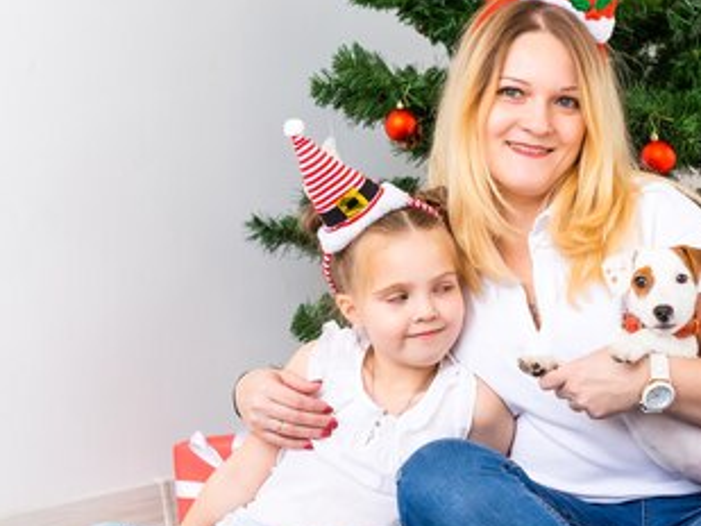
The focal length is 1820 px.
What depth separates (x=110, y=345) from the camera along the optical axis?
2.51 m

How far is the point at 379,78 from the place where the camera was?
2324mm

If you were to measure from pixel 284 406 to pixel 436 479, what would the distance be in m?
0.25

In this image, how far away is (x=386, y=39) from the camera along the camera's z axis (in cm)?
285

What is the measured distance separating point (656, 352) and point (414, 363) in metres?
0.26

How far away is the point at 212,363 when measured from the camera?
8.67ft

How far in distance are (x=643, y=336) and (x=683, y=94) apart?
592 mm

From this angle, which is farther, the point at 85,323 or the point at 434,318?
the point at 85,323

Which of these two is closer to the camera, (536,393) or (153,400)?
(536,393)

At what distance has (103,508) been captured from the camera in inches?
98.6

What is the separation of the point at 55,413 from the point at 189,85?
503mm

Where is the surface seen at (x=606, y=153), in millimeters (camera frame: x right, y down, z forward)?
(258, -111, 1830)

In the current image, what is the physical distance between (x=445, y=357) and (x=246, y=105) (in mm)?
902

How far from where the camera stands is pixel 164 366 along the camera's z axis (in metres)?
2.58

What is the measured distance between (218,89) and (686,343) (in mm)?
1086

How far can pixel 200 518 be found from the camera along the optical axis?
1937 millimetres

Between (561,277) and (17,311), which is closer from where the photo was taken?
(561,277)

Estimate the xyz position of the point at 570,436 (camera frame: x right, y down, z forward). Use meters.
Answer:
(0.22, 0.17, 1.81)

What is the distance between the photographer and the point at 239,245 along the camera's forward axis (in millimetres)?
2664

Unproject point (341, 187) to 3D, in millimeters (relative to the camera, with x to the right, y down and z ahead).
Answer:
(-9, -75, 1804)

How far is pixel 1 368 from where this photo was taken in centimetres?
239
